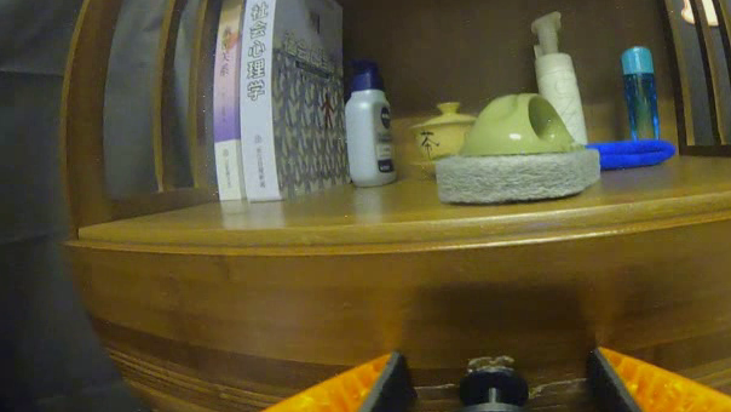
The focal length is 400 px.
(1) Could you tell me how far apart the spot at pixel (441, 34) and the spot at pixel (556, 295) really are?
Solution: That's roughly 474 millimetres.
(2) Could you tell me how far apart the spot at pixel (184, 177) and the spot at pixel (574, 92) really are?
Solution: That's roughly 428 millimetres.
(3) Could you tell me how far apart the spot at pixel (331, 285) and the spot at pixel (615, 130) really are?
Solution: That's roughly 467 millimetres.
